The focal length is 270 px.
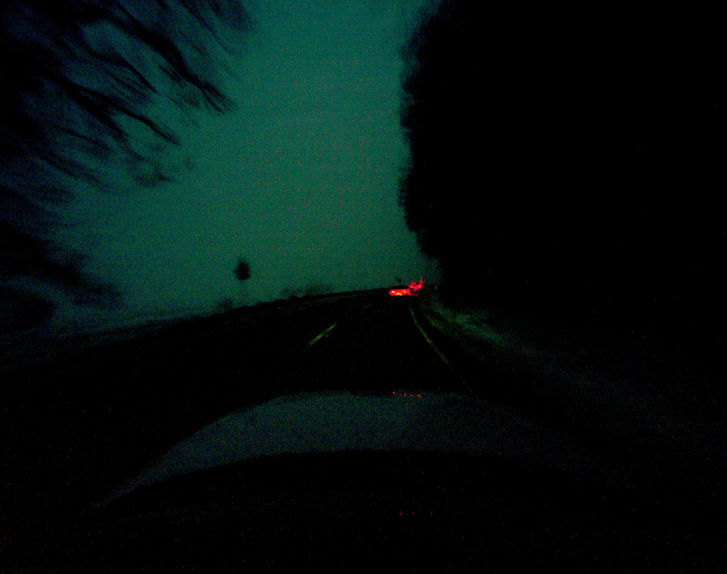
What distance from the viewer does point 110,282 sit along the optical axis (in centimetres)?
1165

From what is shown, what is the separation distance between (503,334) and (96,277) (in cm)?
1398

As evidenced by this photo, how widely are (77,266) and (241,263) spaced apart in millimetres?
5385

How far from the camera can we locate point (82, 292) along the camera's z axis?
10494 millimetres

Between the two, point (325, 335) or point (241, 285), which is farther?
point (241, 285)

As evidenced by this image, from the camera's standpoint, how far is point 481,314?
12826 mm

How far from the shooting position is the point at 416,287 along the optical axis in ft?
138

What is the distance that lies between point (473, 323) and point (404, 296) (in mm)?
18350

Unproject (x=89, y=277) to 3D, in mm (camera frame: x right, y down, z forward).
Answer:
(-9745, -267, 9500)

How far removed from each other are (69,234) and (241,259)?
6043 mm

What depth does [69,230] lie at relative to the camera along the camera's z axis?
7325mm

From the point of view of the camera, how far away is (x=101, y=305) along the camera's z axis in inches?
472

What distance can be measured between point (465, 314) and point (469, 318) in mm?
1073

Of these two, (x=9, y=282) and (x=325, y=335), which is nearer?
(x=325, y=335)

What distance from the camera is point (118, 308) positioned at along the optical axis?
11.5 m

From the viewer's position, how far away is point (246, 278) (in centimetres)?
1308

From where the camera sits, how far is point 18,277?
10804 millimetres

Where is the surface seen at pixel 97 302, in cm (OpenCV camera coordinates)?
(-1018, 63, 1022)

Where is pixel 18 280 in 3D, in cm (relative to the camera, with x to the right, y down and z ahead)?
(-1489, -18, 1159)

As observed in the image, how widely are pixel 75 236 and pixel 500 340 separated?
1246 centimetres
